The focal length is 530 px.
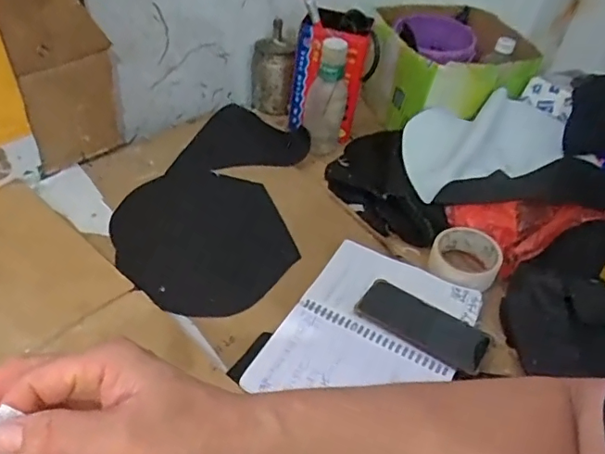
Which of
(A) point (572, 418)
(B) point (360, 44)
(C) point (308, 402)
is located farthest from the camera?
(B) point (360, 44)

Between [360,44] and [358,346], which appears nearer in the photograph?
[358,346]

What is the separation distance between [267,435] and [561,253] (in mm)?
691

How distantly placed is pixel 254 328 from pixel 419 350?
20.2 cm

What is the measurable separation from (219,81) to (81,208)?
1.291 feet

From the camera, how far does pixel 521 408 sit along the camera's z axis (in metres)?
0.304

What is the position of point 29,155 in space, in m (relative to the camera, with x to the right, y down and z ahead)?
(-0.400, -0.105, 0.755)

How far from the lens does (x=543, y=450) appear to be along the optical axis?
29.0 cm

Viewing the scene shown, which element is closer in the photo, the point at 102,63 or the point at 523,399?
the point at 523,399

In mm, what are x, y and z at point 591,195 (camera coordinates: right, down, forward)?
(466, -50, 881)

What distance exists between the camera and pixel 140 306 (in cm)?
62.2

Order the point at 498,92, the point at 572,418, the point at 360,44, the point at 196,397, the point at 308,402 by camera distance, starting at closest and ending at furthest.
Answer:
the point at 196,397 → the point at 308,402 → the point at 572,418 → the point at 360,44 → the point at 498,92

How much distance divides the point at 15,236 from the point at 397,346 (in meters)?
0.525

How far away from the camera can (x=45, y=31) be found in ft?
2.241

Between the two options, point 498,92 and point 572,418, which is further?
point 498,92

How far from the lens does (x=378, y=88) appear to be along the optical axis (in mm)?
967

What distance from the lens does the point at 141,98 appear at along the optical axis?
0.876 metres

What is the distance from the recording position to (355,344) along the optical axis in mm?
636

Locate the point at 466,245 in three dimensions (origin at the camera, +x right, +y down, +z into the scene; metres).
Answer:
(0.239, 0.027, 0.782)

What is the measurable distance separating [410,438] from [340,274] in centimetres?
43.7

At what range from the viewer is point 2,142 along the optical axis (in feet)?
2.360

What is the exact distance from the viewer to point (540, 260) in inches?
30.42

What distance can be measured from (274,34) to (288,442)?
0.816 meters
